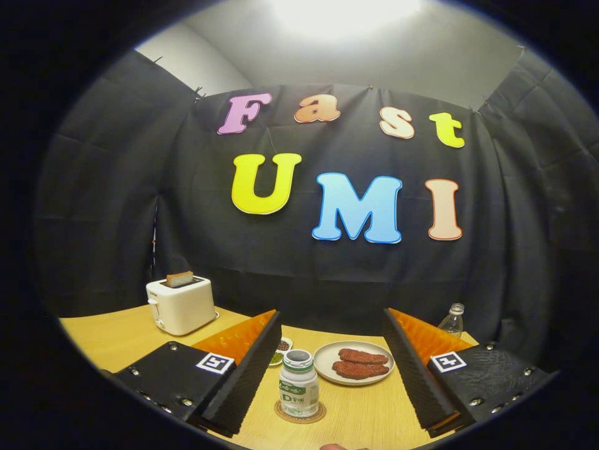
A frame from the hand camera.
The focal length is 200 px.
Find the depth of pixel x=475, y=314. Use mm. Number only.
529
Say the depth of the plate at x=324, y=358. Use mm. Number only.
414
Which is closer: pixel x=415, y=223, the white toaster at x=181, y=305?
white toaster at x=181, y=305
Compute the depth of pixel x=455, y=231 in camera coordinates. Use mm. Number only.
650
